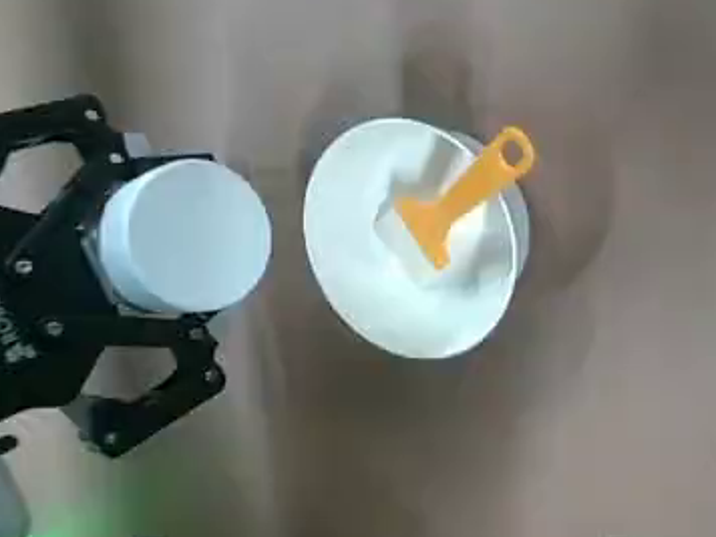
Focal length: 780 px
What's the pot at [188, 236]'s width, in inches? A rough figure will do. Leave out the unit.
2

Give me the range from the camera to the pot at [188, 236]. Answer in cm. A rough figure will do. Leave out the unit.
27

